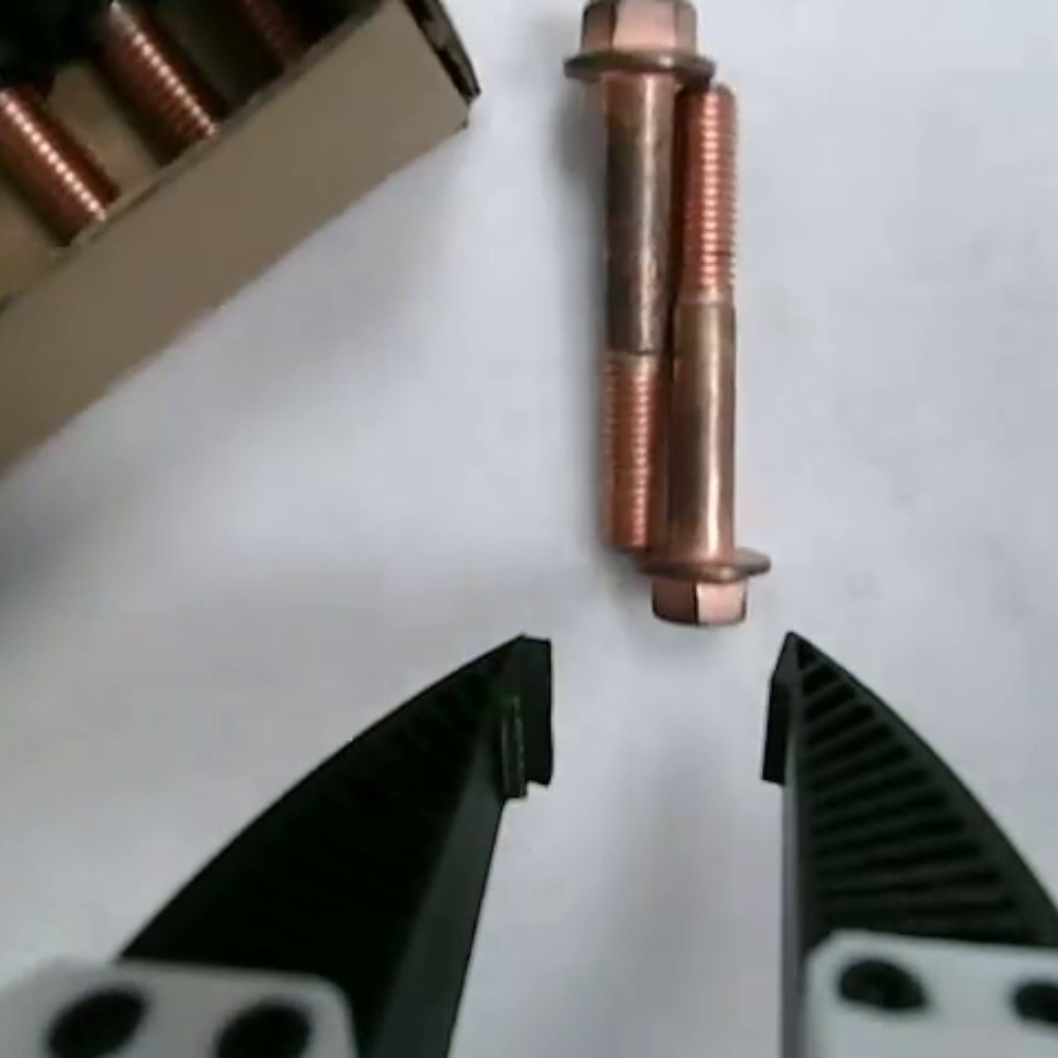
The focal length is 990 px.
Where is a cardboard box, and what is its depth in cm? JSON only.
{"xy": [18, 329], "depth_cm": 10.8}
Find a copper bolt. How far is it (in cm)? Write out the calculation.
Location: (38, 155)
Endpoints: (13, 183), (71, 135)
Span in pixels = √((71 − 13)² + (183 − 135)²) = 75 px
Actual span ≈ 1.0 cm
Distance = focal length × actual span / span in pixels = 990 × 1.0 / 75 = 13.2 cm
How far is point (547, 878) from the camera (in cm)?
16.6
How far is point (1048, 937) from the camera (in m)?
0.079
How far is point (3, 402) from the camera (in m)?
0.127
